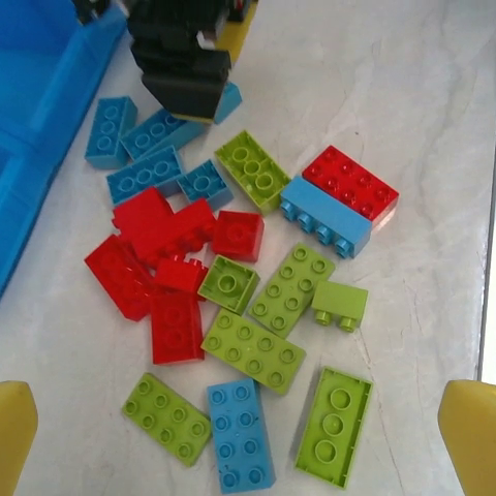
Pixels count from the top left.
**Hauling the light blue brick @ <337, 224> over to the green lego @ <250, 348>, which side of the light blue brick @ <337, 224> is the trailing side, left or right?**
right

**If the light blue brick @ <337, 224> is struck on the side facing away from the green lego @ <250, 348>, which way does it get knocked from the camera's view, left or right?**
left

